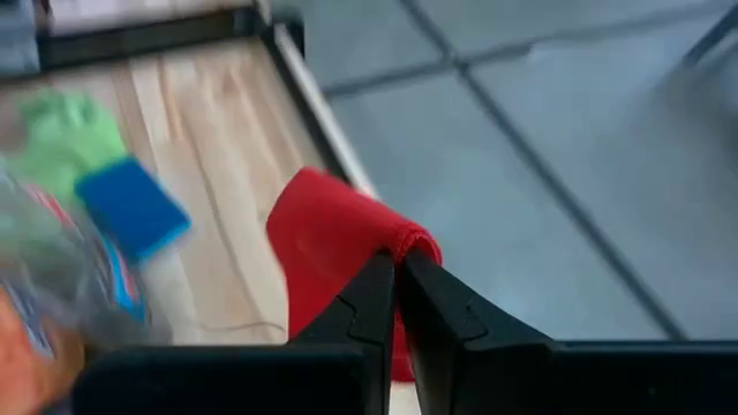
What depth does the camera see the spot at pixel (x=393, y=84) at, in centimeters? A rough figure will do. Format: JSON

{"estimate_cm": 181}

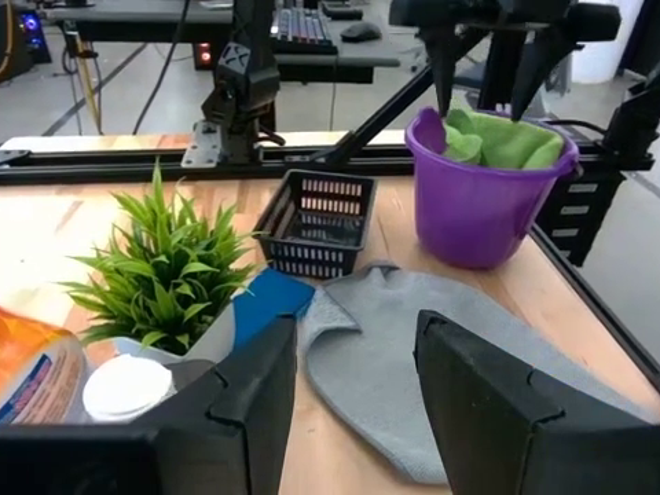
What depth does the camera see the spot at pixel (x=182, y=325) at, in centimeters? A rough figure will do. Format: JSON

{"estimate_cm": 28}

